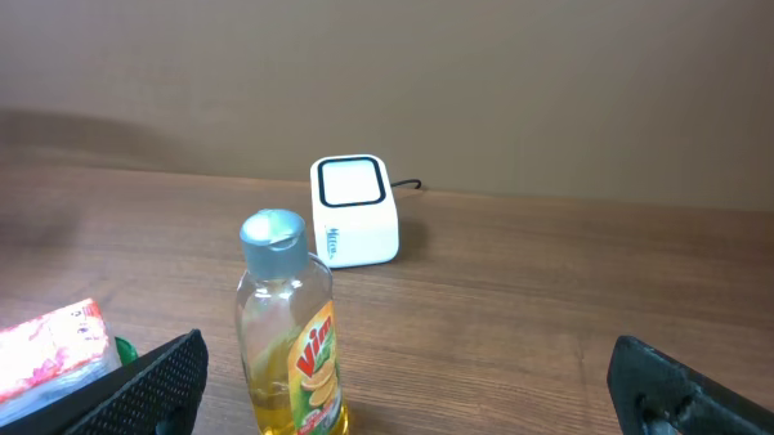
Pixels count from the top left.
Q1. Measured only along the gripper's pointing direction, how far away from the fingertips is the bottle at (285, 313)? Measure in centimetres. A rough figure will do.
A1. Depth-wise, along the approach, the bottle at (285, 313) lies in front of the fingers by 9 centimetres.

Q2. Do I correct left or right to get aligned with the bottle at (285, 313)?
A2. For alignment with the bottle at (285, 313), the direction of travel is left.

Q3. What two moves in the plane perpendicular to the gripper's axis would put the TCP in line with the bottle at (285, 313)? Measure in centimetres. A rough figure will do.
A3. To line the gripper up with the bottle at (285, 313) in its own frame, it should move 6 centimetres left and 7 centimetres down.

